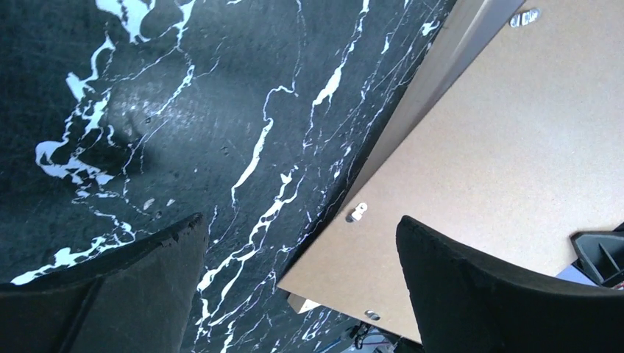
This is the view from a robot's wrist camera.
1. Compute the depth of pixel (x=262, y=198) in camera coordinates.
22.3 cm.
2. Which object has the greater depth, pixel (x=89, y=251) or pixel (x=413, y=232)?
Pixel (x=89, y=251).
3. Roughly how far is pixel (x=93, y=329) from pixel (x=262, y=198) in the actual scene?
15.7 cm.
4. What depth would a depth sensor at the camera report for pixel (x=305, y=222)?
27.8 cm.
5. In this picture, how far from the camera is pixel (x=138, y=238)?
17.3 cm.
